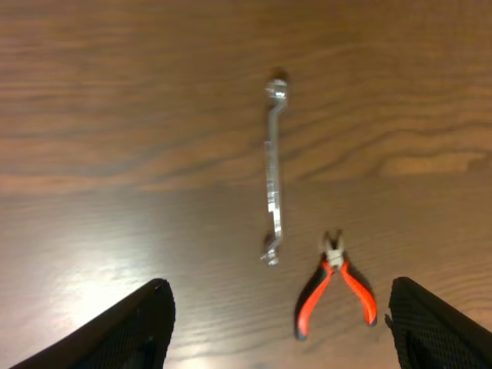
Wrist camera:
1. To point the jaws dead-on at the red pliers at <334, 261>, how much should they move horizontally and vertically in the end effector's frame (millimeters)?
Right by 55 millimeters; down by 128 millimeters
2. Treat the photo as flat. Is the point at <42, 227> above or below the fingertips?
Above
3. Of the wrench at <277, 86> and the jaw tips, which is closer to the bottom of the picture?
The jaw tips
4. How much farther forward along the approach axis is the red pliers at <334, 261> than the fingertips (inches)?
7.3 inches
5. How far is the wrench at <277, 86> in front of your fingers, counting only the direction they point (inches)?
8.8 inches
